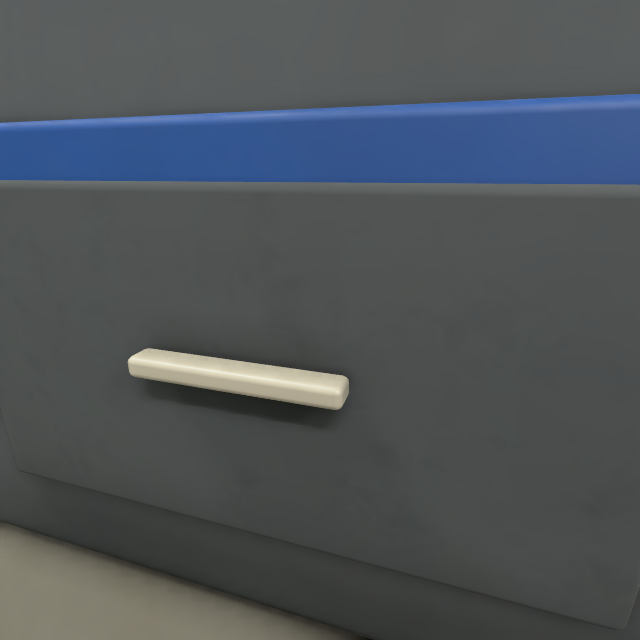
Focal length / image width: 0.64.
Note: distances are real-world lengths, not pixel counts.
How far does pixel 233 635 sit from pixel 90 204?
1.588 feet

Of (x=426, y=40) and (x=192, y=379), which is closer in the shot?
(x=426, y=40)

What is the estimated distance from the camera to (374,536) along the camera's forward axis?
0.39 metres

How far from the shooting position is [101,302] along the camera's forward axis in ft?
1.33

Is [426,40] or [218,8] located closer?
[426,40]

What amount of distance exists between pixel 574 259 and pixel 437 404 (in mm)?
142

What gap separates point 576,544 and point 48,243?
0.54m

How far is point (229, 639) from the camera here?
47.1cm

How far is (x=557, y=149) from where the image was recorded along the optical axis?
0.858 feet

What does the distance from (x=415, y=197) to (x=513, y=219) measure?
0.07 meters

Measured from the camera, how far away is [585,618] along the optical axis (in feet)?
1.16

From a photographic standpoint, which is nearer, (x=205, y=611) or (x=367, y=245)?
(x=367, y=245)

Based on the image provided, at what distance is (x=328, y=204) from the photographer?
310 millimetres

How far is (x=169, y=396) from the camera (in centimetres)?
41.7

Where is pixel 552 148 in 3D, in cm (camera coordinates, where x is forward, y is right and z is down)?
(26.2, 14.6, -10.7)

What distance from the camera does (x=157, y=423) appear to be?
0.43 m

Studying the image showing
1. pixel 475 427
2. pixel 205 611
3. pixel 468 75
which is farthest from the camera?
pixel 205 611

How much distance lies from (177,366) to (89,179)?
18.5cm

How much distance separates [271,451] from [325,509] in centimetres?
7.6

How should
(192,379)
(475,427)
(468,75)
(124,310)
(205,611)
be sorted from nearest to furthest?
1. (468,75)
2. (475,427)
3. (192,379)
4. (124,310)
5. (205,611)

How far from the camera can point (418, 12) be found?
0.885ft

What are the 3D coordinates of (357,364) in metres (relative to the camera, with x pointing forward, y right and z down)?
(0.344, 0.031, 0.037)

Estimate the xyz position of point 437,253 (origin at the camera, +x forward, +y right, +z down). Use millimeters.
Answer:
(298, 84, -47)
